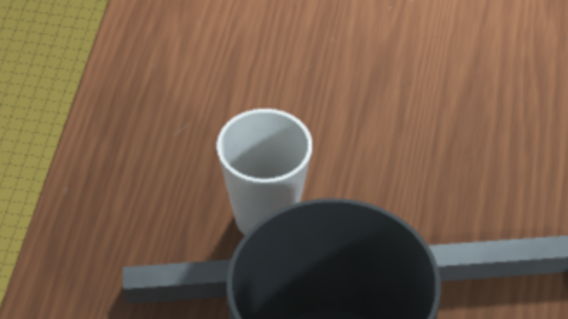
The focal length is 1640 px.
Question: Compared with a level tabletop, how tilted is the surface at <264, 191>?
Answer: 83°

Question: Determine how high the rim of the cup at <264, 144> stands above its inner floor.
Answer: 2.8 inches

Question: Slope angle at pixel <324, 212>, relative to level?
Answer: 89°

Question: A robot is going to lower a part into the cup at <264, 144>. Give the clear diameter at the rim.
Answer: 2.2 inches

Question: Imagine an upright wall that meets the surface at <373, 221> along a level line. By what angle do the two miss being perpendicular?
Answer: 89°

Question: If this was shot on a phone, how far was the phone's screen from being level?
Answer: 40°

